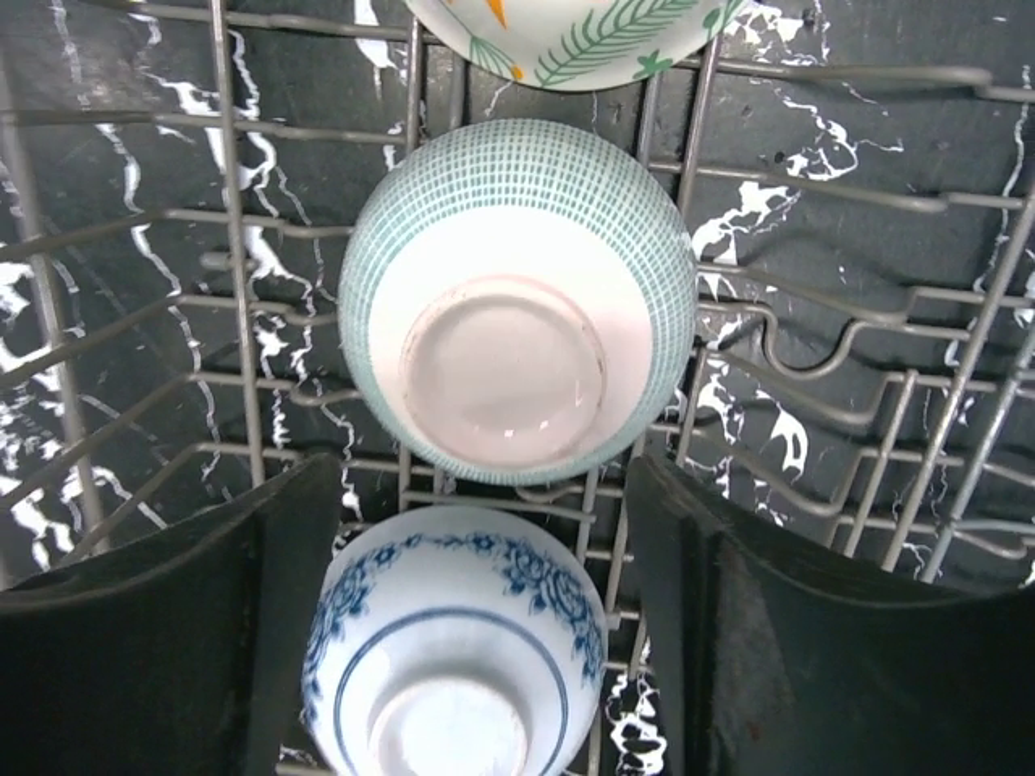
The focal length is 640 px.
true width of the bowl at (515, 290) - 10 cm.
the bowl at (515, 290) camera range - 14 cm.
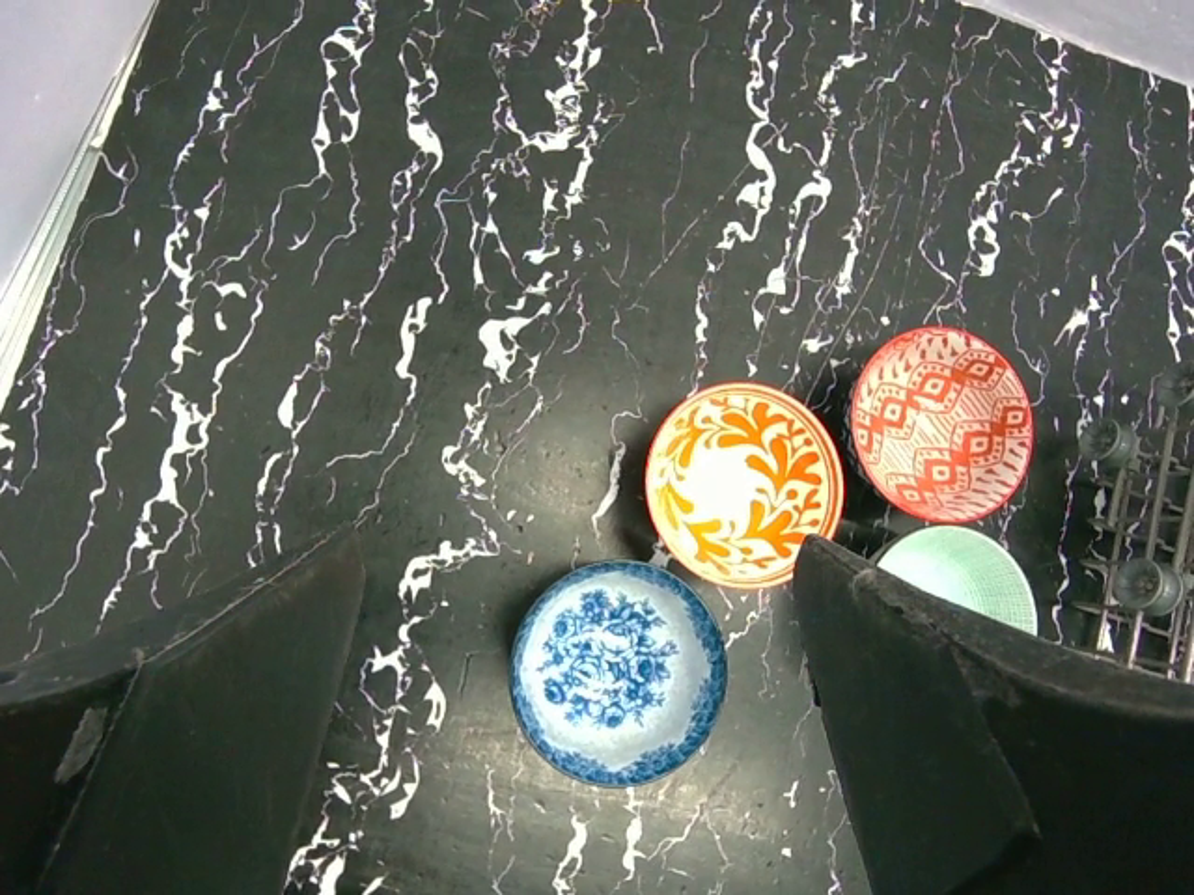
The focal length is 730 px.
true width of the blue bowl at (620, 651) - 12 cm.
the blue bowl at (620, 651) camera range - 43 cm.
